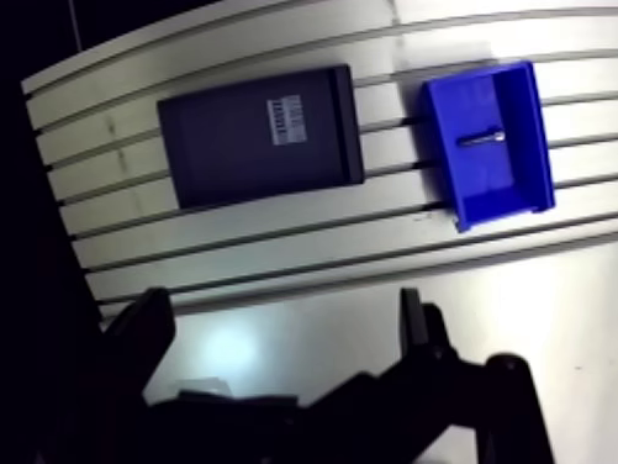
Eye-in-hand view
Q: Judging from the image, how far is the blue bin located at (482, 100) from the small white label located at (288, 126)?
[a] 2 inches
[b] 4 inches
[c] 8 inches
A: c
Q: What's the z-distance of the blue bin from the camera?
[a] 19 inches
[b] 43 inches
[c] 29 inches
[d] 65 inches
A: a
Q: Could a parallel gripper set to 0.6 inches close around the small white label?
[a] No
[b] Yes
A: a
